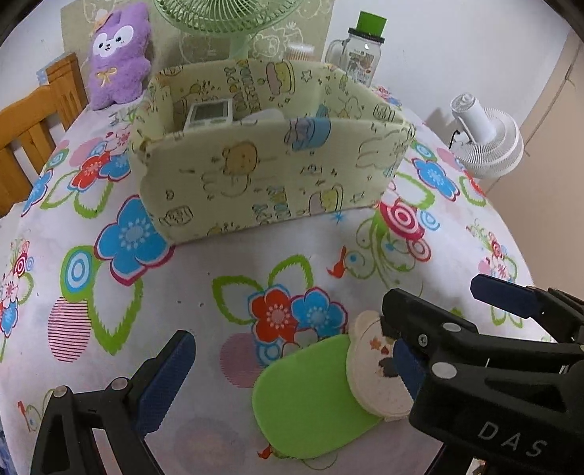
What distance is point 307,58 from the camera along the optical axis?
0.41 meters

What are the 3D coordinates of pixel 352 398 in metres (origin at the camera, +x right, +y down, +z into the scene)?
(0.039, 0.100, 0.126)

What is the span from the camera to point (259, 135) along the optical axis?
0.12 metres

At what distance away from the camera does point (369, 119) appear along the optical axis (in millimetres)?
195

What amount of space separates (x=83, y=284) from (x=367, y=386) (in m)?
0.23

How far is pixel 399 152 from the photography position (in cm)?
17.3

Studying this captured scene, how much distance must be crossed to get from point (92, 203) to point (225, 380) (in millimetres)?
223

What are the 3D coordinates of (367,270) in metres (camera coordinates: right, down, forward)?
(0.062, 0.027, 0.194)

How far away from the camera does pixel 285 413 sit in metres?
0.12

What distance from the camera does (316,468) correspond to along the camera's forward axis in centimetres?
10.4

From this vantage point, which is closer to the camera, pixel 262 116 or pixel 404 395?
pixel 404 395

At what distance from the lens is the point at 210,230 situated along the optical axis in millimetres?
177

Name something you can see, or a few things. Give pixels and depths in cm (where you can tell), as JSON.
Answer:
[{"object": "yellow-green fabric box", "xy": [266, 160], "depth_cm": 13.6}, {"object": "purple plush", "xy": [121, 53]}, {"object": "white remote", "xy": [210, 114], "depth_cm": 19.6}, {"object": "green oval case", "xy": [310, 399], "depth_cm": 12.6}, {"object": "wooden chair", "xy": [11, 126]}]

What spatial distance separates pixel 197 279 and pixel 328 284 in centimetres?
9.8

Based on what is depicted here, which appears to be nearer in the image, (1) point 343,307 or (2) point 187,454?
(2) point 187,454

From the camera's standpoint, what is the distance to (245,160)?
0.13m

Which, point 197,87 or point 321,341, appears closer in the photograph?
point 321,341

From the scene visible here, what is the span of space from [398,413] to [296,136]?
181 mm
